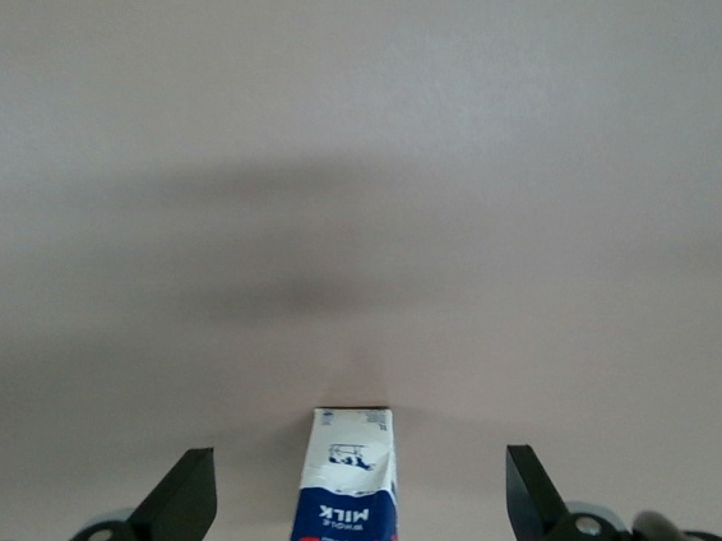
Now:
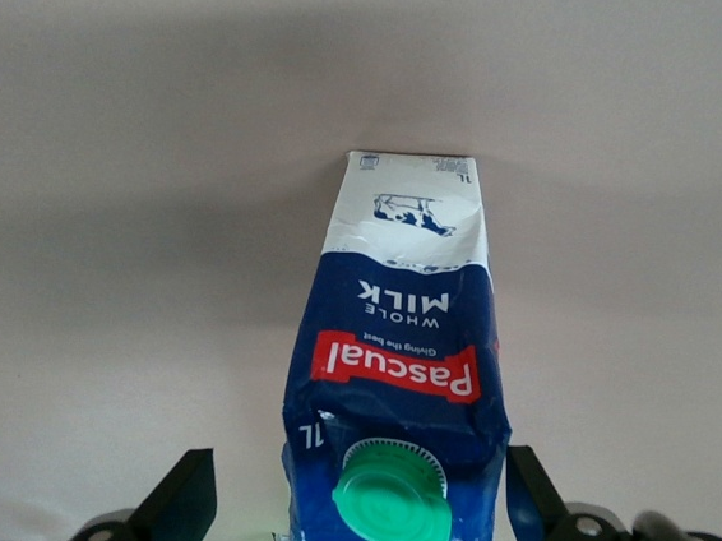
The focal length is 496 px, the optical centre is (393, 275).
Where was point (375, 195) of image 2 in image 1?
[330, 445]
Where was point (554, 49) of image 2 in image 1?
[428, 348]
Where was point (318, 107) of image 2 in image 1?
[295, 385]
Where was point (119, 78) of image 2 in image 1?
[177, 375]
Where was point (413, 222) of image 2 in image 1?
[351, 463]
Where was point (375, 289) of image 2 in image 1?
[329, 509]
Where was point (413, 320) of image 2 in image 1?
[349, 527]
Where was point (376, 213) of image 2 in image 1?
[330, 459]
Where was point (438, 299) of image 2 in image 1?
[362, 512]
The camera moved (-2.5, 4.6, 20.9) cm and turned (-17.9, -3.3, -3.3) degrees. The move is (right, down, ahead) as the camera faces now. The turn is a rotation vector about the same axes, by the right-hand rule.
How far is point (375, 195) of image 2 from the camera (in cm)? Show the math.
Same point in image 1: (330, 445)
Lens distortion: small
Corrected for the turn = (330, 445) rotated by (17.9, 3.3, 3.3) degrees = (357, 281)
Shift in y = 281 - 195 = 86 px
Pixels from centre = 281 - 275 = 6 px
Depth = (focal length × move down - pixels from centre × move ahead) / shift = (496 × 4.6 - 6 × 20.9) / 86 = (2281.6 - 125.4) / 86 = 2156.2 / 86 = 25.1 cm
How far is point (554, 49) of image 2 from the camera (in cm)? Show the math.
Same point in image 1: (428, 348)
Lens distortion: small
Corrected for the turn = (428, 348) rotated by (17.9, 3.3, 3.3) degrees = (457, 195)
Shift in y = 195 - 49 = 146 px
Pixels from centre = 195 - 275 = -80 px
Depth = (focal length × move down - pixels from centre × move ahead) / shift = (496 × 4.6 - (-80) × 20.9) / 146 = (2281.6 - (-1672)) / 146 = 3953.6 / 146 = 27.1 cm
